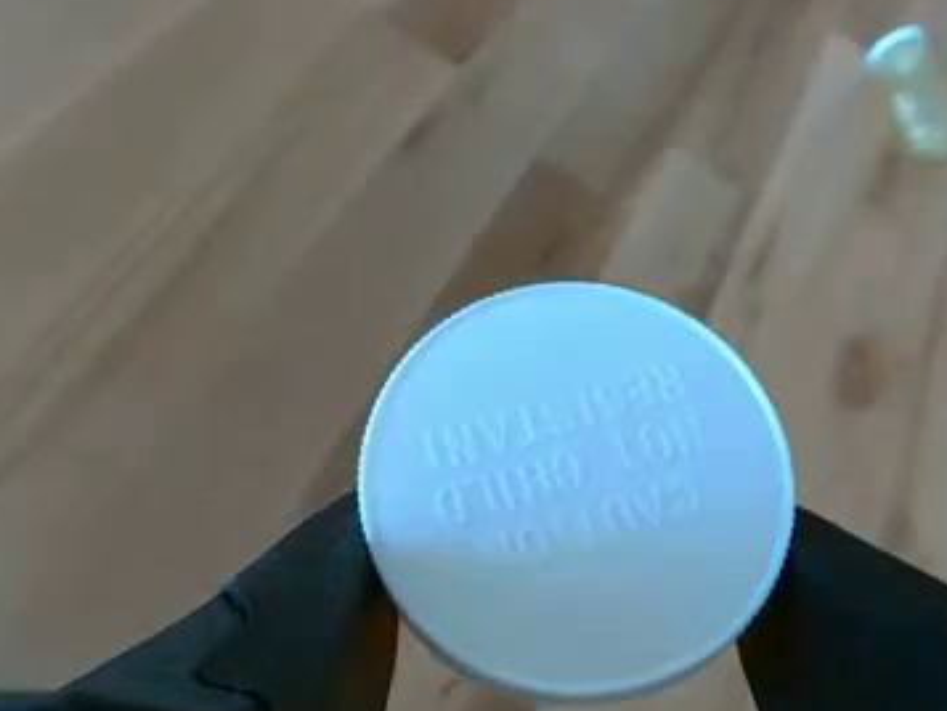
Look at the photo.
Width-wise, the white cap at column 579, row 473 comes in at 2 inches.
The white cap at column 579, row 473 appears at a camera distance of 3 inches.
